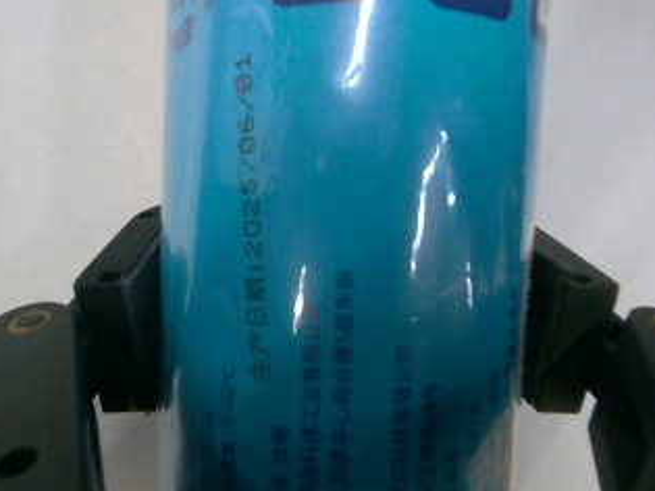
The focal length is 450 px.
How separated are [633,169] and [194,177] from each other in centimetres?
11.4

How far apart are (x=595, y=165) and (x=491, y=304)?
76 millimetres

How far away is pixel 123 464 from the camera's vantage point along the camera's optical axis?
10.2 centimetres

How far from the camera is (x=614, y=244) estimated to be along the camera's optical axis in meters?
0.121

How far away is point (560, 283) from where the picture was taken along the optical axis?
0.256 feet

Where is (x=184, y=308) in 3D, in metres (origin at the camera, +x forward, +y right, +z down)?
(0.065, -0.021, 0.009)

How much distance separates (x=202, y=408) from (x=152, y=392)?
0.021m

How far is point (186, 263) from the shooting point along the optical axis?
0.209 ft

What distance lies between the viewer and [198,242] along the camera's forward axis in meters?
0.062

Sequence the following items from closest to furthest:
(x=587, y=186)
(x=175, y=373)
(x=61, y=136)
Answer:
(x=175, y=373)
(x=61, y=136)
(x=587, y=186)

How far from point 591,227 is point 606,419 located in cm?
5.9

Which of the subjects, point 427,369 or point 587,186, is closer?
point 427,369

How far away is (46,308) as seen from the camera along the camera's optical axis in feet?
0.234

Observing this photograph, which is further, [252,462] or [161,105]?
[161,105]

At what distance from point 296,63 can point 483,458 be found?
6.1 cm

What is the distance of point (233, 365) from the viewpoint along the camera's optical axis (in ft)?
0.202

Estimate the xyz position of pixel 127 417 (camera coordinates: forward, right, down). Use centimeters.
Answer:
(10.0, -4.6, 3.9)

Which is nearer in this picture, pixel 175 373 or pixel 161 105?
pixel 175 373

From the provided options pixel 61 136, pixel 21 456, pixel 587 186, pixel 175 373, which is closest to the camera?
pixel 21 456

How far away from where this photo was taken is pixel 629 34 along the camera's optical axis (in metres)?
0.118

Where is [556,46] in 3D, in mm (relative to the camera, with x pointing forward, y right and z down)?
(114, 56, -49)

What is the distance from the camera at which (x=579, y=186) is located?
11.8 cm
